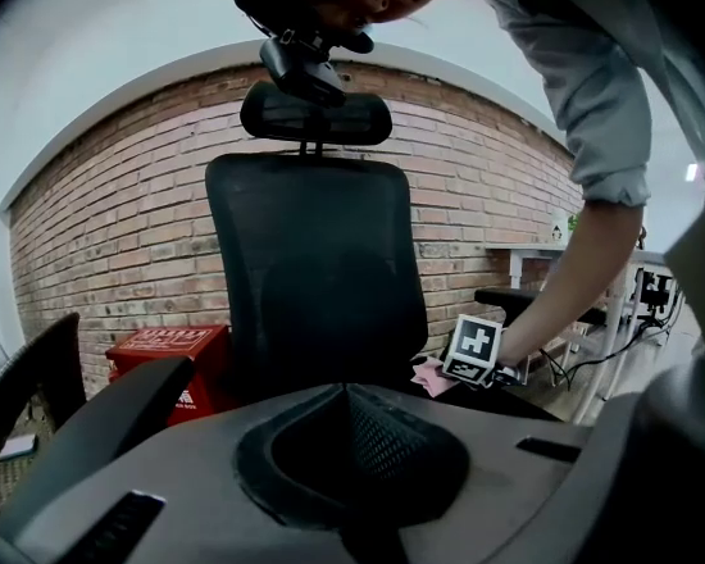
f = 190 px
pixel (230, 259) depth value: 37.9 centimeters
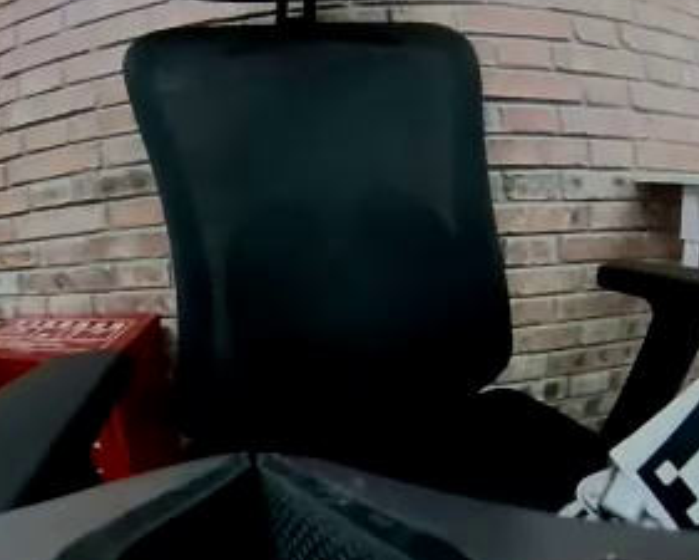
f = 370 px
pixel (180, 21) depth value: 61.5 centimeters
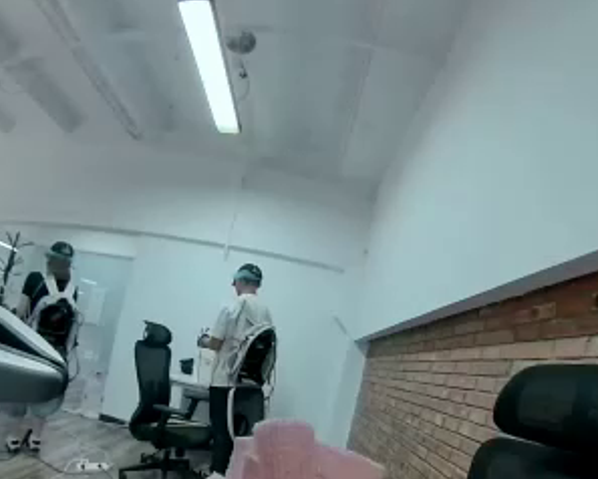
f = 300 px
pixel (327, 403) depth value: 291.0 centimeters
